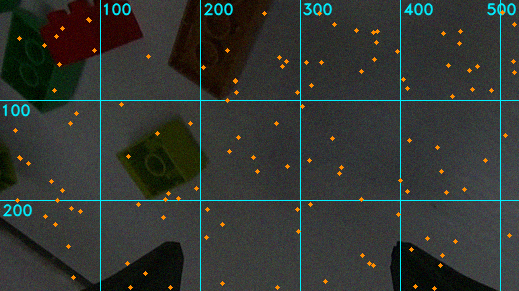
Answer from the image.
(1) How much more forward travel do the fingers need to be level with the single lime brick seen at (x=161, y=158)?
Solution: about 3.2 inches
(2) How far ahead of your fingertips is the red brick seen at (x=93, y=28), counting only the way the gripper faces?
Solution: about 4.0 inches
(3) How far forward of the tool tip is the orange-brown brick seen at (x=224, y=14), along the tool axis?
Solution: about 4.0 inches
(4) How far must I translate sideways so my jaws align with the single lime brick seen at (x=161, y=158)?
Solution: 2.6 inches to the left
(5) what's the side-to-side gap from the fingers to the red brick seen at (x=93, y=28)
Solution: 3.4 inches to the left
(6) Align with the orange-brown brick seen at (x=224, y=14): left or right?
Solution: left
